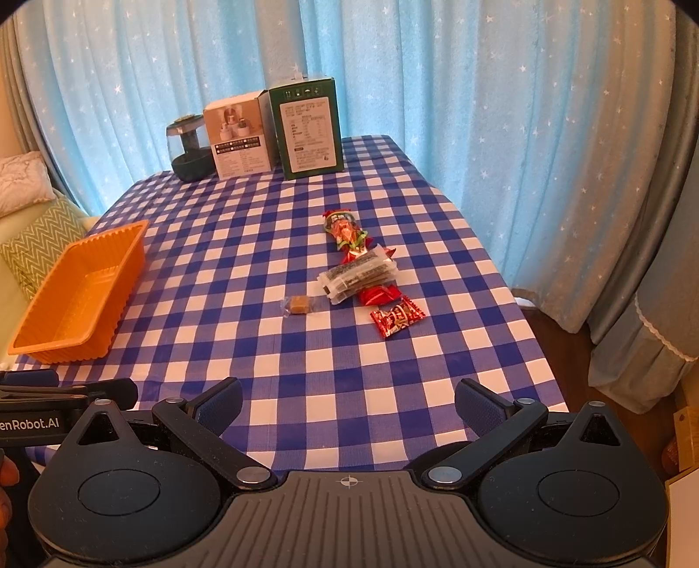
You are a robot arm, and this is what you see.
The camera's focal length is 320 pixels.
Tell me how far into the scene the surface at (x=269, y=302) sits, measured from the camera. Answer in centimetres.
Approximately 41.0 centimetres
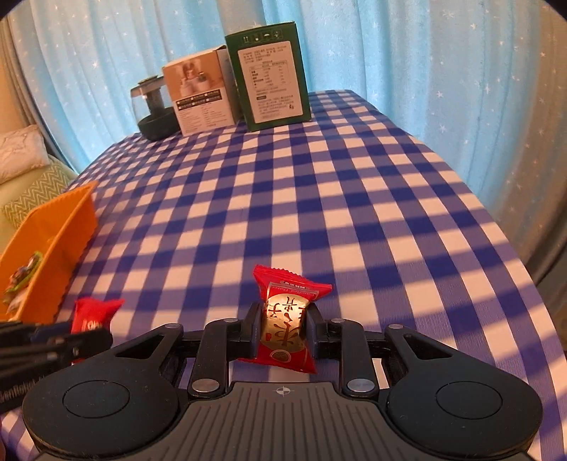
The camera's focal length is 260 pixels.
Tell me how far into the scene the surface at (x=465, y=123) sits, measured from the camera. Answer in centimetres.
Approximately 62.0 centimetres
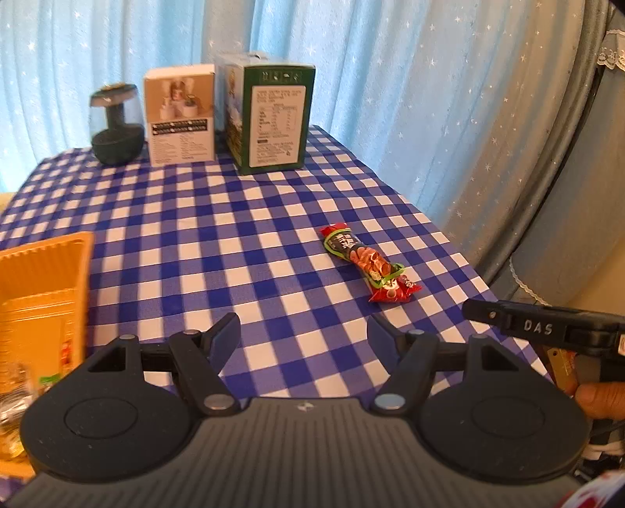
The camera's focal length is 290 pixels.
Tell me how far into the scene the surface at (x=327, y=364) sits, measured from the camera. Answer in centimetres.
Approximately 28.6 centimetres
